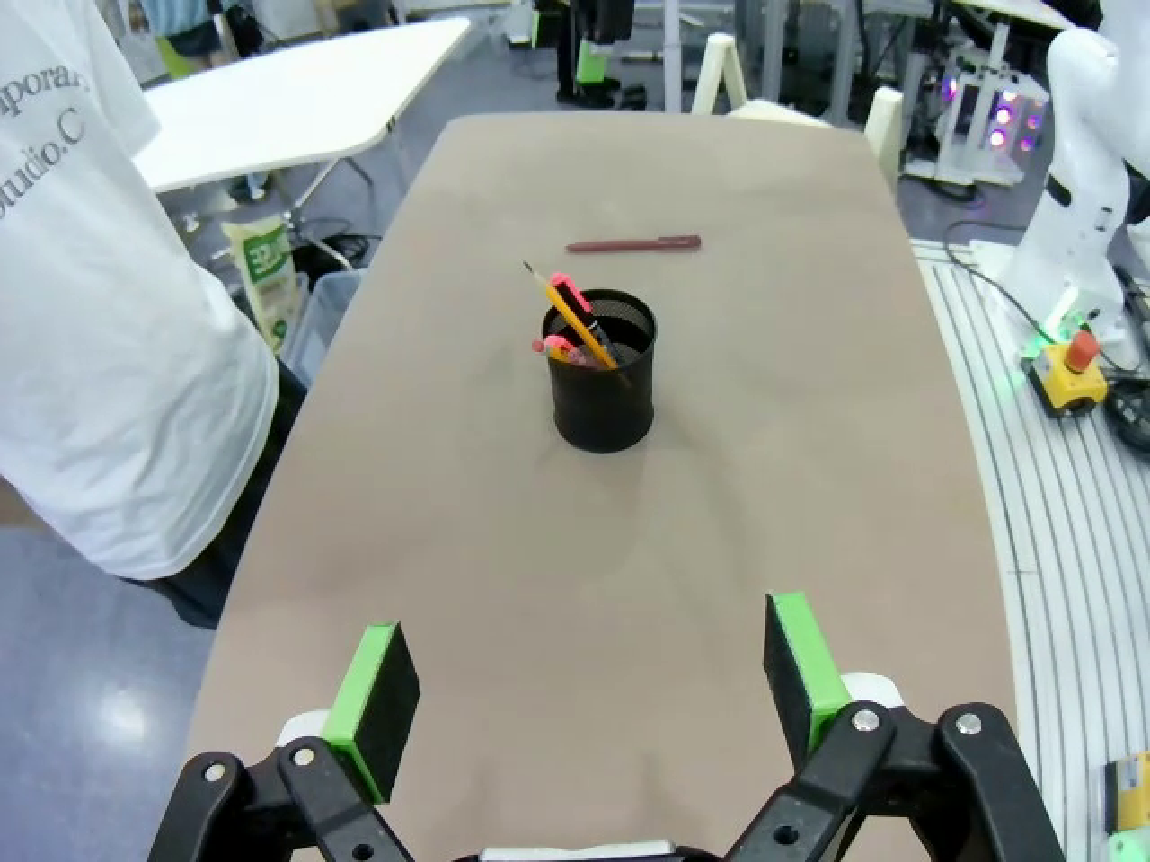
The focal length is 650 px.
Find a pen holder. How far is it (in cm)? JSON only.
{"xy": [604, 412], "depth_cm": 47.6}
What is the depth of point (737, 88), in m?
1.26
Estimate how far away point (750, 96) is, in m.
2.32
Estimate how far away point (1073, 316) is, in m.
0.67
